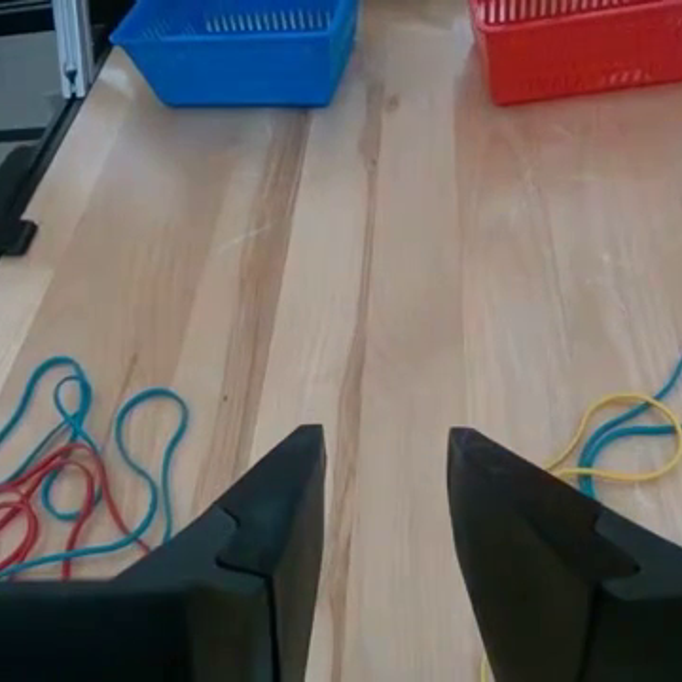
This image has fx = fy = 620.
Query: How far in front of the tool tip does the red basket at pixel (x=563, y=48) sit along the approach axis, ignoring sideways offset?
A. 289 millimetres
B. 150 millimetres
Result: A
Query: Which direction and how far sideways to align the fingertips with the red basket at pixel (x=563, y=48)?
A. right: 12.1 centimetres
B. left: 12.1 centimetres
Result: A
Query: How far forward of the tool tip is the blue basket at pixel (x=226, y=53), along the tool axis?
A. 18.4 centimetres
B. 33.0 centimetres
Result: B
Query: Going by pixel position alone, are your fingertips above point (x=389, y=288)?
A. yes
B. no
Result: B
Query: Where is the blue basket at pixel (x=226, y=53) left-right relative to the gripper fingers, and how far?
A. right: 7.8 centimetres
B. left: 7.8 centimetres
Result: B
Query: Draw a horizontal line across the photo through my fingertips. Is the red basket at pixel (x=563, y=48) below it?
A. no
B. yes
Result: A
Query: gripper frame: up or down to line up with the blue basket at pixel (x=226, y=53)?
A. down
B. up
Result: B
